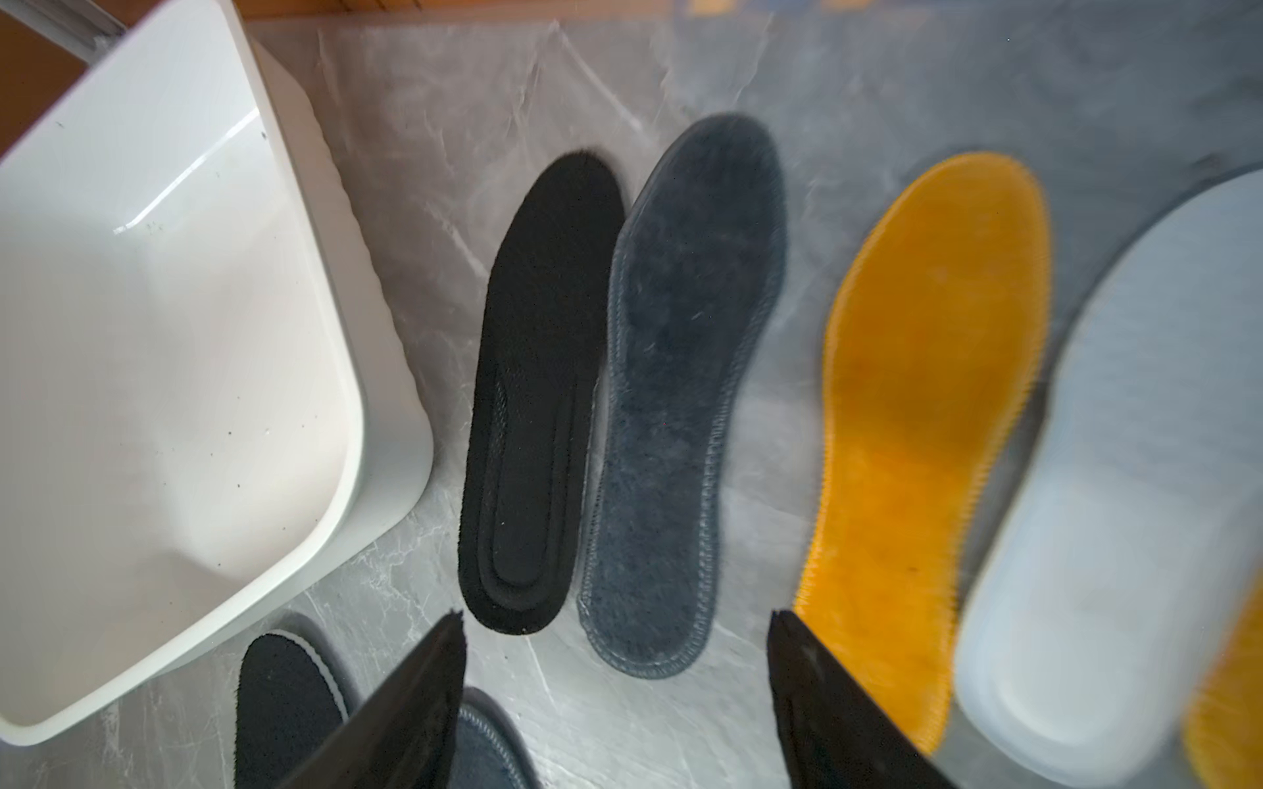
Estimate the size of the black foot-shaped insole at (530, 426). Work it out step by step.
Actual size ≈ 24.7 cm
Endpoints: (502, 632), (569, 154)
Size in the image = √((569 − 502)² + (632 − 154)²) = 483 px
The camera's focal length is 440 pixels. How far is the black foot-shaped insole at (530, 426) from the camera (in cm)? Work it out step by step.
Distance = focal length × actual size ÷ size in the image = 440 × 24.7 ÷ 483 = 22.5 cm
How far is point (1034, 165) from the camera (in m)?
0.198
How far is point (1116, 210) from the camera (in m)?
0.186
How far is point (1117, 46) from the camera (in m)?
0.197
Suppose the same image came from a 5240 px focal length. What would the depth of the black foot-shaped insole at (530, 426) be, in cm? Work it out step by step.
Distance = focal length × actual size ÷ size in the image = 5240 × 24.7 ÷ 483 = 268.0 cm
